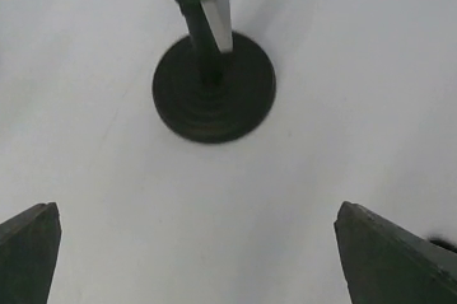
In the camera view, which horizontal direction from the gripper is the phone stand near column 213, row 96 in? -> Right
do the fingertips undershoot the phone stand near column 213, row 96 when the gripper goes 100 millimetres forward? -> Yes
